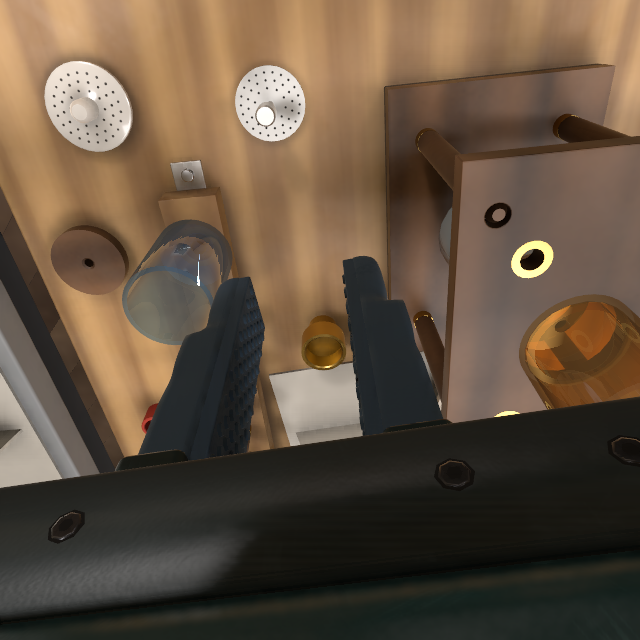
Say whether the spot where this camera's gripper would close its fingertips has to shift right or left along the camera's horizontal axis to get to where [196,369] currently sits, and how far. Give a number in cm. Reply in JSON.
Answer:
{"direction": "left", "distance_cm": 2.3}

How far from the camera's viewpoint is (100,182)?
0.372 meters

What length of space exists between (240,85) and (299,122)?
0.157 ft

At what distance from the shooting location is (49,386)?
1.414 feet

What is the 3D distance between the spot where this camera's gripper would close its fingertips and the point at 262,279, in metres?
0.273

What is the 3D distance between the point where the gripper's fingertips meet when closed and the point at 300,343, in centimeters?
30.8

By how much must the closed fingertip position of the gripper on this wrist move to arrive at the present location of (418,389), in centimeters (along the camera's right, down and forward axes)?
(2.4, 2.1, -6.2)

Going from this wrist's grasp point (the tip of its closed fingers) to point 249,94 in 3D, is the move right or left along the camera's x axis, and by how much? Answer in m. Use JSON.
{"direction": "left", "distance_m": 0.044}

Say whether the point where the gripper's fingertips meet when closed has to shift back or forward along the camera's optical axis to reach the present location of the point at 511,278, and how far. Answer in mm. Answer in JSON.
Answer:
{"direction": "forward", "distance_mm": 72}

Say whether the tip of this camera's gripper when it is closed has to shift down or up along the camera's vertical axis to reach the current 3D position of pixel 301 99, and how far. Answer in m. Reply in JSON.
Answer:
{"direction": "up", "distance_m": 0.150}

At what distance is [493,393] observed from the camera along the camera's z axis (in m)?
0.263

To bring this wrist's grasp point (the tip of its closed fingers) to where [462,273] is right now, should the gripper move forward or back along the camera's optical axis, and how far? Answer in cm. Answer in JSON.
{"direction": "forward", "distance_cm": 7.0}

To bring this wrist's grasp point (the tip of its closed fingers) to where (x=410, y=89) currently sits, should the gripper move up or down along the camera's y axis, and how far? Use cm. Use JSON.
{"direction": "up", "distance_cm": 14.6}

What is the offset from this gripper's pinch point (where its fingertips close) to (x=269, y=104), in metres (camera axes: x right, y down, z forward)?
(-0.027, -0.130, 0.152)

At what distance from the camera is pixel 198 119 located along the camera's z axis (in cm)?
34.9

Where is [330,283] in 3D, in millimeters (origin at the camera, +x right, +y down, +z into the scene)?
(9, -33, 424)

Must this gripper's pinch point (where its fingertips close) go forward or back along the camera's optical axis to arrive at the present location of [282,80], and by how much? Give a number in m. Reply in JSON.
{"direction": "forward", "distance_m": 0.181}

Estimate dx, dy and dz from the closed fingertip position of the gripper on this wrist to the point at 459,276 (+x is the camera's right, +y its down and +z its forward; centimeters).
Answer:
(7.1, -1.2, 7.1)

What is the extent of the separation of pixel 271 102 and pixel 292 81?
0.067 feet

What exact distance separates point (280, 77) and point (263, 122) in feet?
0.172
